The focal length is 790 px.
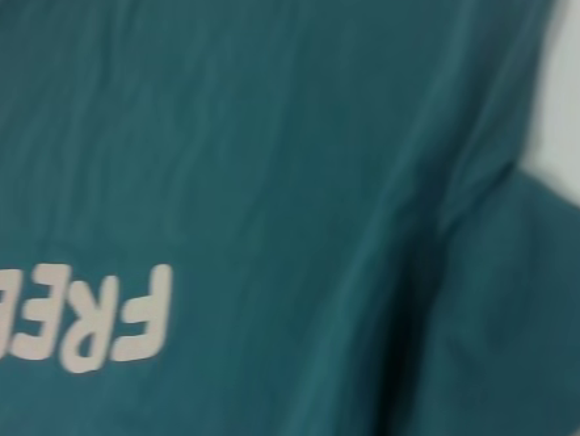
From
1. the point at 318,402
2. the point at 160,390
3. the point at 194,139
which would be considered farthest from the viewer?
the point at 194,139

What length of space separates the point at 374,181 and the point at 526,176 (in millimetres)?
63

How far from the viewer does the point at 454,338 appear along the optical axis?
0.976ft

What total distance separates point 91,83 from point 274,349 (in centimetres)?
22.9

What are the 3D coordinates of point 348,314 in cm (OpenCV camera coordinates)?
(2.4, 3.9, 32.4)

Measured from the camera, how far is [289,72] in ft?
1.29

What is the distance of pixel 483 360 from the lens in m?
0.29

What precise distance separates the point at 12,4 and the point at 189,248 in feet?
0.93

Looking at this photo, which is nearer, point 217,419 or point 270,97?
point 217,419

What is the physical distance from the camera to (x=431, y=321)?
0.30 meters

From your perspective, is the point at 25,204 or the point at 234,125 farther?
the point at 25,204

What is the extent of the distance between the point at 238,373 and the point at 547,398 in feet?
0.42

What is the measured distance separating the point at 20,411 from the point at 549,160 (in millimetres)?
285

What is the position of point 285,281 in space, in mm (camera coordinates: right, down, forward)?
(-2, 28, 348)

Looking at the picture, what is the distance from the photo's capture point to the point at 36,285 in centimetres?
43.7

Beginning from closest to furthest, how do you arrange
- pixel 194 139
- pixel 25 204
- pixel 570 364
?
pixel 570 364 < pixel 194 139 < pixel 25 204

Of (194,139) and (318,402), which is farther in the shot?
(194,139)

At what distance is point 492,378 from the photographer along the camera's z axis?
0.28m

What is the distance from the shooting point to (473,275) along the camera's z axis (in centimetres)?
30.4

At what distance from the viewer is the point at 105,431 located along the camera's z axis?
1.215 feet

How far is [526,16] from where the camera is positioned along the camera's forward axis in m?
0.34

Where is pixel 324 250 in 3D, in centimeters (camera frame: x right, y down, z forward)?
(1.5, 1.4, 34.3)

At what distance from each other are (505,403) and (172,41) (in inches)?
10.92
